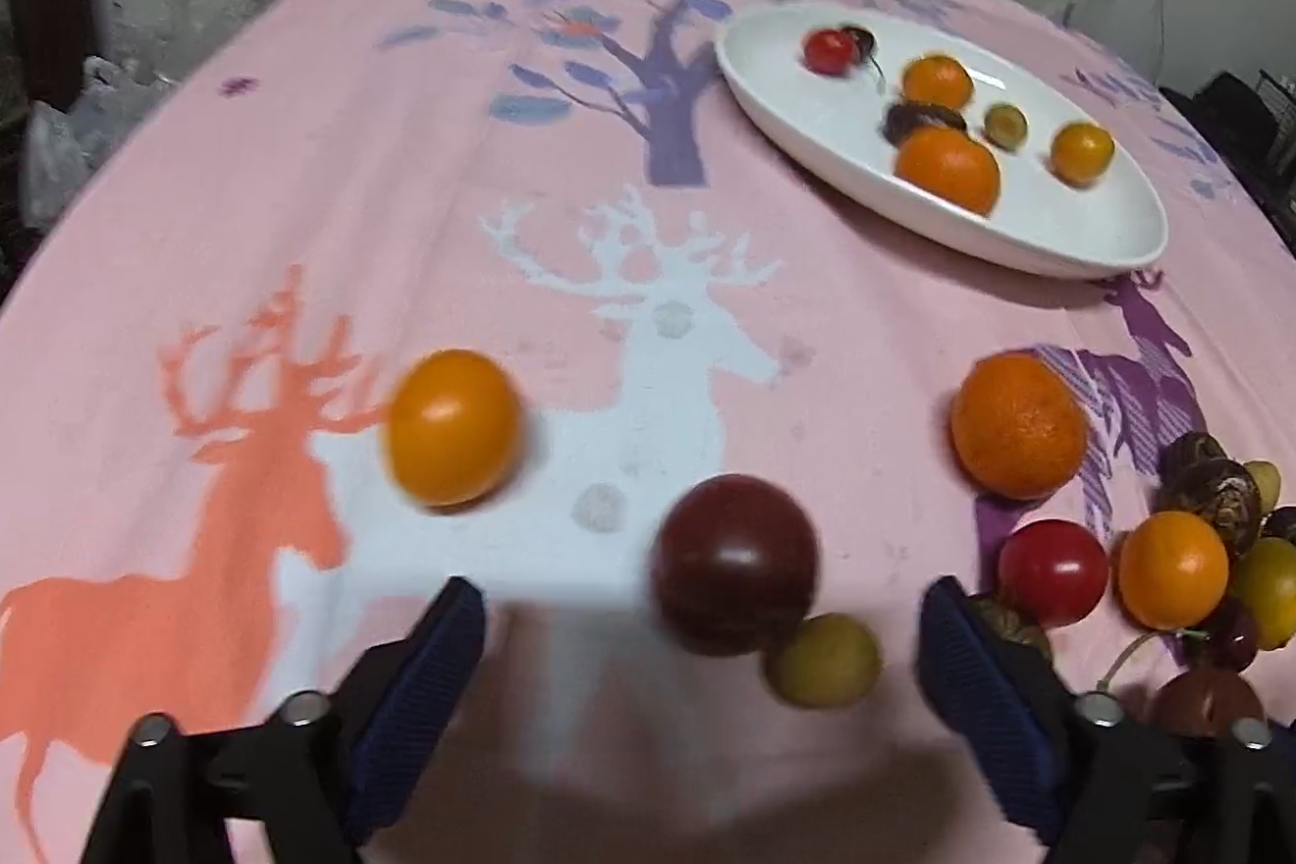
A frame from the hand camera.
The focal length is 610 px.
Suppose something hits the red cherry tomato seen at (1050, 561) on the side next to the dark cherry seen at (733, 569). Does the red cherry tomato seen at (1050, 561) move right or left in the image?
right

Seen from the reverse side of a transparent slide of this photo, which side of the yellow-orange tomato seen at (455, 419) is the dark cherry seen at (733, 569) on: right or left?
left

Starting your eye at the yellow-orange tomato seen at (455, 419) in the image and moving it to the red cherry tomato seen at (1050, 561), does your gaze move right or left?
right

